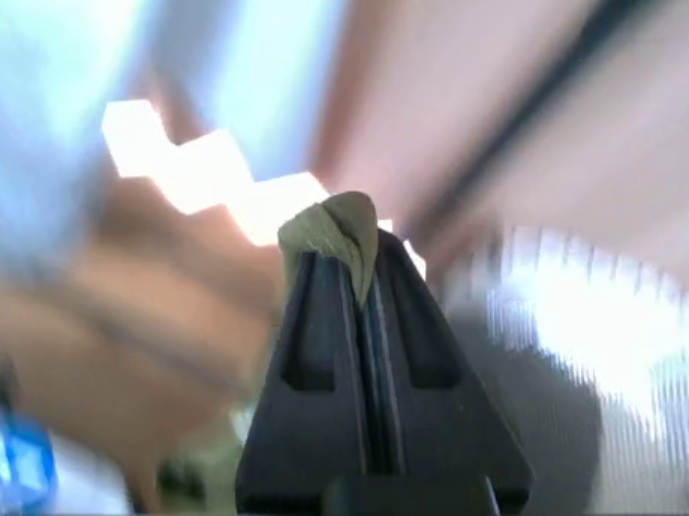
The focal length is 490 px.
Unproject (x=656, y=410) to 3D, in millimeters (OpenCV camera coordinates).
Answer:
(372, 183, 597)

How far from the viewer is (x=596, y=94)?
55.2 centimetres

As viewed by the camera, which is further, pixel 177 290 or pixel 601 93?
pixel 177 290

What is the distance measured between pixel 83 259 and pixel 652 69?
0.866 meters

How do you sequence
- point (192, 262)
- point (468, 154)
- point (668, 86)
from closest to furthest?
point (668, 86) → point (468, 154) → point (192, 262)

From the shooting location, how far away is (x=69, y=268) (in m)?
0.830

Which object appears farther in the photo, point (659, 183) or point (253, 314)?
point (253, 314)

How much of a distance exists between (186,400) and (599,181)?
68.9cm

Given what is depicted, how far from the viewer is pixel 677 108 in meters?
0.534

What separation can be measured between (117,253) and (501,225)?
65.6 cm

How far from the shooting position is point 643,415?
607 millimetres

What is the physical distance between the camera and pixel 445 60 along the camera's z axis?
1.931ft

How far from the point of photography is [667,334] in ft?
1.959

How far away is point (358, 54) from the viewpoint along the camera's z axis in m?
0.628

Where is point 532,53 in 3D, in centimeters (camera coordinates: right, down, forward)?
(20.5, -22.3, 54.2)

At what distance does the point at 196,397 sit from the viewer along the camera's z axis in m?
0.795

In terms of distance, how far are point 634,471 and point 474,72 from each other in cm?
50.1

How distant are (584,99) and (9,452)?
2.433 ft

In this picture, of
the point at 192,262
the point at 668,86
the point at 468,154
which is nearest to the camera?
the point at 668,86

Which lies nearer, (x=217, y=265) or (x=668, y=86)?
(x=668, y=86)

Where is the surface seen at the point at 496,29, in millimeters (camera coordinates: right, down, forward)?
(165, -248, 538)

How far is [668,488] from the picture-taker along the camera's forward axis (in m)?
0.535

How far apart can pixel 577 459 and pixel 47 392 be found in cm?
77.9
